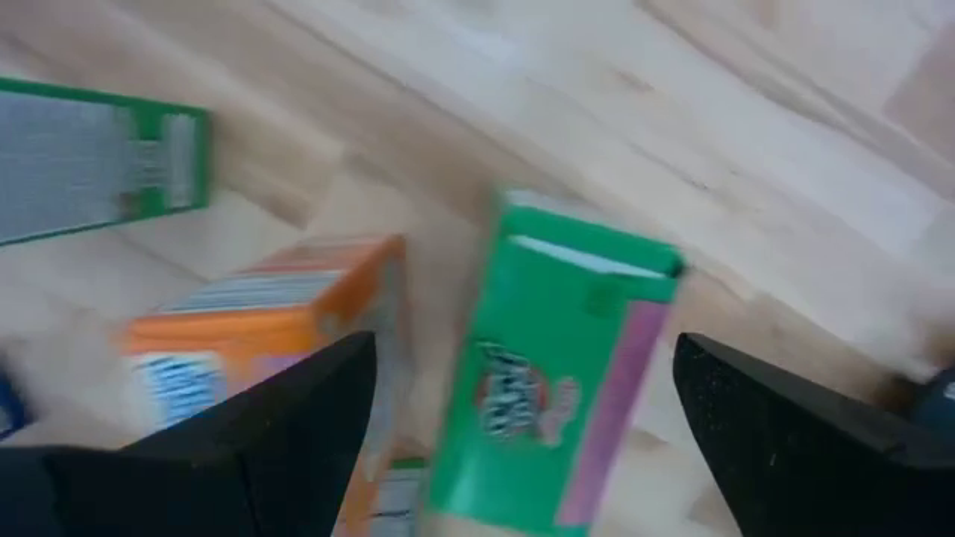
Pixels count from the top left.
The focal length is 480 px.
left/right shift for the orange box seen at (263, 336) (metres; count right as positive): -0.059
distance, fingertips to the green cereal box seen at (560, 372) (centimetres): 0.8
